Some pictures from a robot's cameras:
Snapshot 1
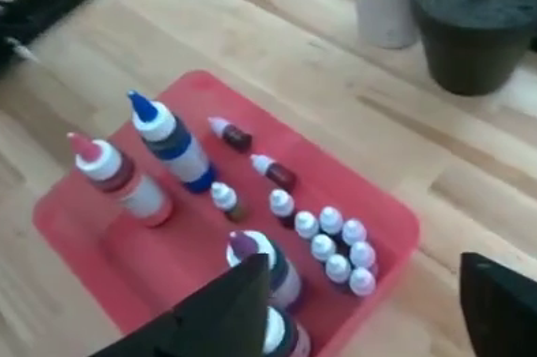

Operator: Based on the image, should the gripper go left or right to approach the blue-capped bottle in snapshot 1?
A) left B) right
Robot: A
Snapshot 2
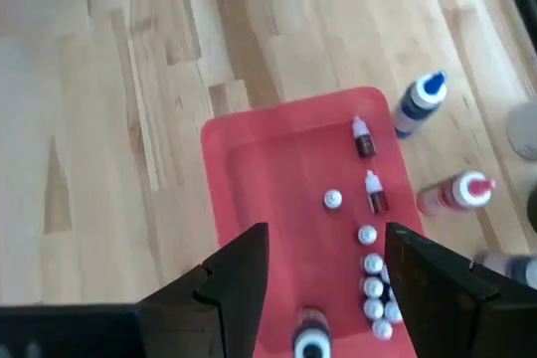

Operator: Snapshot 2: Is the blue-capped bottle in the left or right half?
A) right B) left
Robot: A
